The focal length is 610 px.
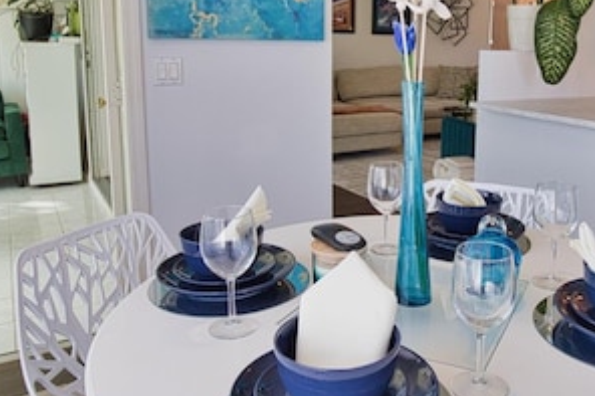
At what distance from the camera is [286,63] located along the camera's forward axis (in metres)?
2.72

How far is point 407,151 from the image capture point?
3.55ft

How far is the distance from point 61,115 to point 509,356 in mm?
4743

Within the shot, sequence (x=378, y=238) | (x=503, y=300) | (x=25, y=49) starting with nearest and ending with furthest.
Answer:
1. (x=503, y=300)
2. (x=378, y=238)
3. (x=25, y=49)

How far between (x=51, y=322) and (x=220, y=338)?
0.62 m

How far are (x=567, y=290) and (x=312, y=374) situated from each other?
62 centimetres

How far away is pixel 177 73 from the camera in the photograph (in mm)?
2530

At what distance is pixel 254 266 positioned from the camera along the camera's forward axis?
134cm

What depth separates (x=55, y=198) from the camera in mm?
5043

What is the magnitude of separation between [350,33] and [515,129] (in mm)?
4515

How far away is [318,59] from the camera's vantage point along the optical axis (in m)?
2.77

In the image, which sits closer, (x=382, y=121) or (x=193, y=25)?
(x=193, y=25)

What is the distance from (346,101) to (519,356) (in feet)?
19.9

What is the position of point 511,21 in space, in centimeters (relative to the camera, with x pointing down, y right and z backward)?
(-94, 115, -304)

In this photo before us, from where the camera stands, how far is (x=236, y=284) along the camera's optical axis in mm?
1242

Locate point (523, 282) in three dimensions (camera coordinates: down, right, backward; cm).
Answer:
(18, 49, -128)

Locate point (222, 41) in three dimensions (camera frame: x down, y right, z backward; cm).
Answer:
(-66, -31, -257)

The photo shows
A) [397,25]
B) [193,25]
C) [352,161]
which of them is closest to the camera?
[397,25]

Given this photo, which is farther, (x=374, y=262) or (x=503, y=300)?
(x=374, y=262)

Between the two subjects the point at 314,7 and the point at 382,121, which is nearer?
the point at 314,7

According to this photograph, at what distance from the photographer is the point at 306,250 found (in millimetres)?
1524

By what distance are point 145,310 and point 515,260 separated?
0.72m

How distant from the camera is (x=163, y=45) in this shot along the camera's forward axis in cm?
248
